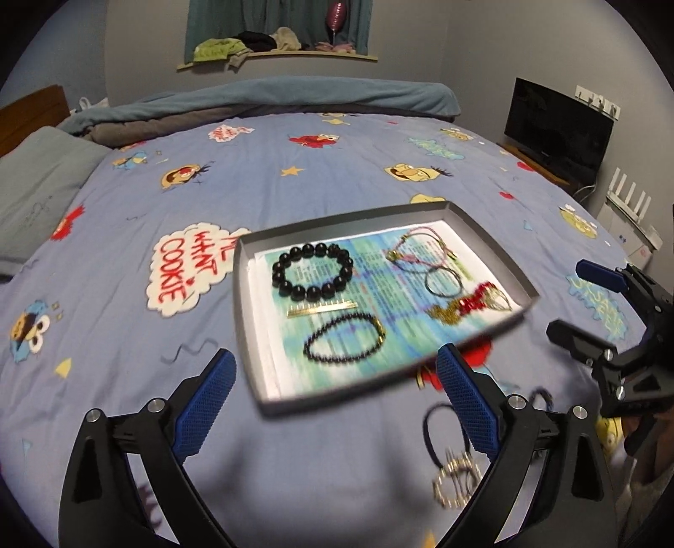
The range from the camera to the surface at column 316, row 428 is 17.2 cm.
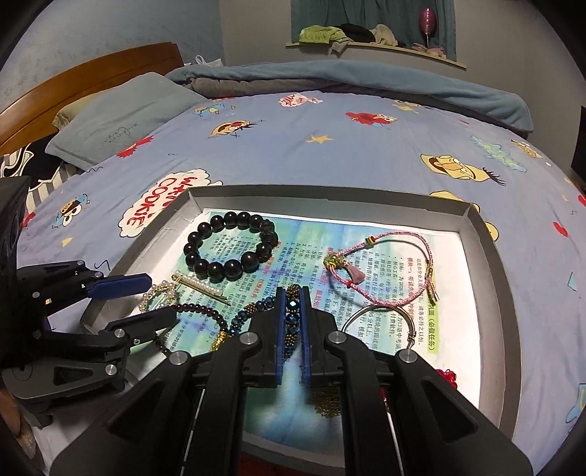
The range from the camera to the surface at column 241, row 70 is 83.0 cm.
